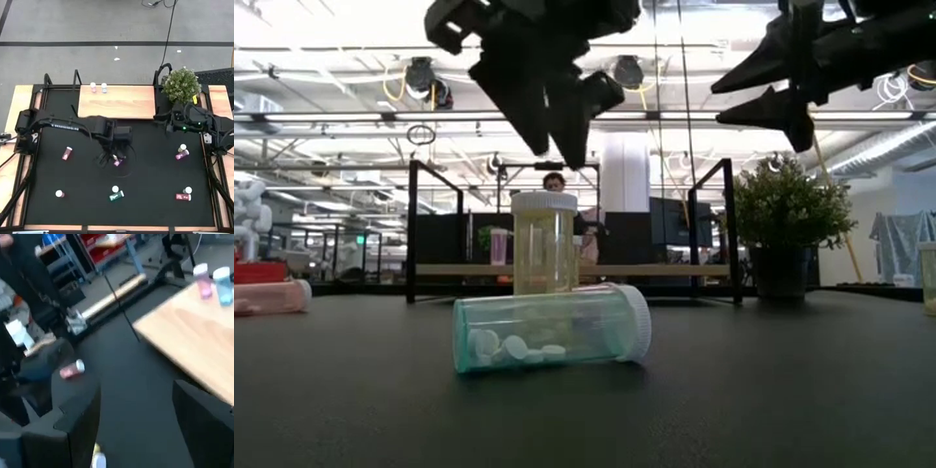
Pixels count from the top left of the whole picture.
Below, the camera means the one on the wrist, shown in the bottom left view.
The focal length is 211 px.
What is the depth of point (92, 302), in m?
3.349
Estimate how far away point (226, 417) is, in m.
0.066
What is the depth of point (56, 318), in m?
0.629
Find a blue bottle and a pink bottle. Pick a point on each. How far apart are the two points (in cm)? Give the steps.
Blue bottle: pixel (223, 284), depth ≈ 37.2 cm
Pink bottle: pixel (202, 281), depth ≈ 42.2 cm
Offset across the image ≈ 2.9 cm
Depth offset = 42.2 - 37.2 = 5.0 cm
Total distance = √(offset across the image² + depth offset²) = √(2.9² + 5.0²) = 5.8 cm
